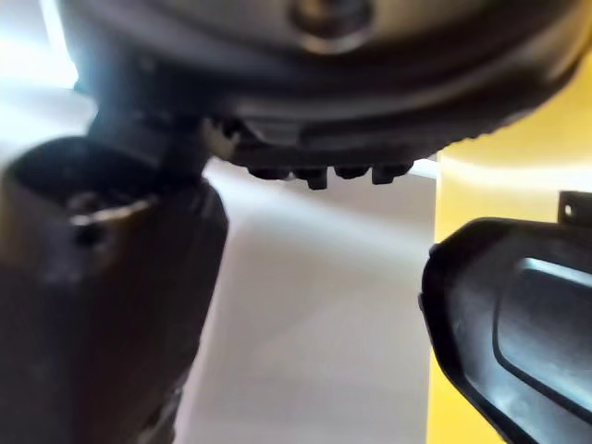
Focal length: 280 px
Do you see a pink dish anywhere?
No
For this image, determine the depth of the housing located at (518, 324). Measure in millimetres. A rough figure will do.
Estimated at 137 mm.
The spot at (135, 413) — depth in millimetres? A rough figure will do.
Estimated at 65 mm.
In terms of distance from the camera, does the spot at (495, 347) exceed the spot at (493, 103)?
Yes
